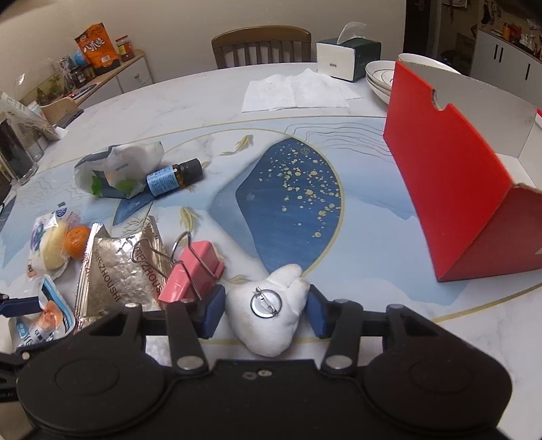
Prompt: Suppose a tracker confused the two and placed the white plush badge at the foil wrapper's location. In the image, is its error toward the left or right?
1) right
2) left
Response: 2

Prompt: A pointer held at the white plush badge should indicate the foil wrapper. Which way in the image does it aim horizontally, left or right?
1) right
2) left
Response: 2

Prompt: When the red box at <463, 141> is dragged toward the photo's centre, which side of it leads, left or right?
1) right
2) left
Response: 2

